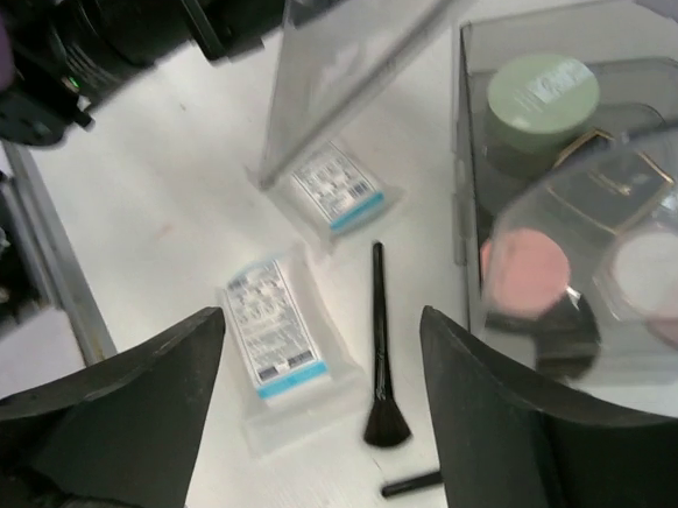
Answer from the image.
1. What's the z-distance of the black brush at [379, 320] from the camera?
[1] 75.0 cm
[2] 41.8 cm
2
2. what depth is the point at [40, 503] at
[1] 6.3 cm
[2] 25.4 cm
[3] 12.6 cm
[4] 3.1 cm
1
3. camera to the point at [273, 386] distance pls
[1] 15.0 cm
[2] 38.2 cm
[3] 23.9 cm
[4] 60.9 cm
2
4. Need to know the nearer one: the pink round puff at [523, 270] or the point at [248, 240].
[1] the pink round puff at [523, 270]
[2] the point at [248, 240]
1
5. Tell me how far it is between the pink round puff at [523, 270] and the black brush at [379, 320].
[1] 16.2 cm
[2] 11.5 cm
[3] 23.0 cm
1
6. Report the point-to-point distance between the point at [20, 385] and the point at [248, 240].
[1] 28.4 cm
[2] 14.7 cm
1
7. Can you tell how far the point at [42, 279] is from the camera?
[1] 52.7 cm
[2] 17.0 cm
[3] 29.9 cm
1
